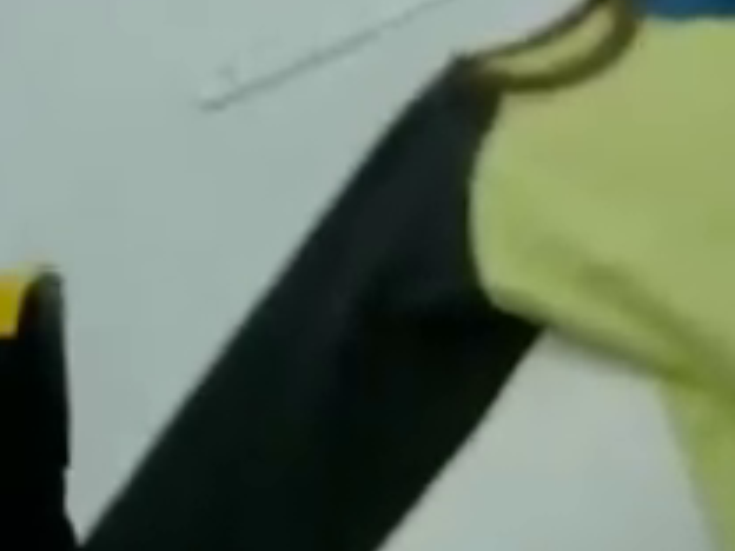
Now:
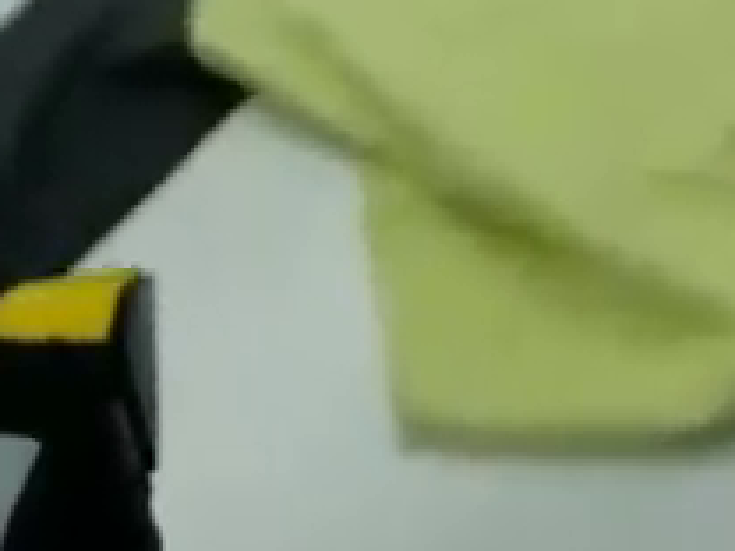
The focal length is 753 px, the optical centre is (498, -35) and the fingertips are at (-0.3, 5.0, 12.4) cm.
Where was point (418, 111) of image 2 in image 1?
[705, 322]
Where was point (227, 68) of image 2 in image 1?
[518, 305]
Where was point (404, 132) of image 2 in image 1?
[697, 345]
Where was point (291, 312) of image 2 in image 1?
[623, 522]
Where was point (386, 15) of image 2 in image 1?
[655, 231]
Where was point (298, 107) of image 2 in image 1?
[593, 334]
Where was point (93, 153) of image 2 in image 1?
[409, 411]
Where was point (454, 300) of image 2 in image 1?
out of view
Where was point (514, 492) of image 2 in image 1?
out of view
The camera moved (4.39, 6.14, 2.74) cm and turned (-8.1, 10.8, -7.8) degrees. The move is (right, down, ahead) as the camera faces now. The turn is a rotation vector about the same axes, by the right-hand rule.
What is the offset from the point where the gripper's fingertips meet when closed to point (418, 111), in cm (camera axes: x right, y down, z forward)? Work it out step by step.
In image 1: (705, 322)
Lens distortion: too large to triangulate
Depth by eye ~ 27.9 cm
Right of the camera = (x - centre x) * depth / focal length = (418 - 498) * 27.9 / 753 = -3.0 cm
Down from the camera = (y - centre y) * depth / focal length = (111 - (-35)) * 27.9 / 753 = 5.4 cm
Offset = (right, down, depth) - fingertips = (-3.0, 5.4, 27.9) - (-0.3, 5.0, 12.4) = (-2.7, 0.4, 15.5) cm
If I closed now, would that point be between the fingertips? no
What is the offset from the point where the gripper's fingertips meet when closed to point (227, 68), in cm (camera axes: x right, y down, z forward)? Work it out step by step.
In image 1: (518, 305)
Lens distortion: too large to triangulate
Depth by eye ~ 28.6 cm
Right of the camera ~ -10.9 cm
Down from the camera ~ 4.2 cm
Offset = (right, down, depth) - fingertips = (-10.9, 4.2, 28.6) - (-0.3, 5.0, 12.4) = (-10.6, -0.8, 16.2) cm
If I closed now, would that point be between the fingertips? no
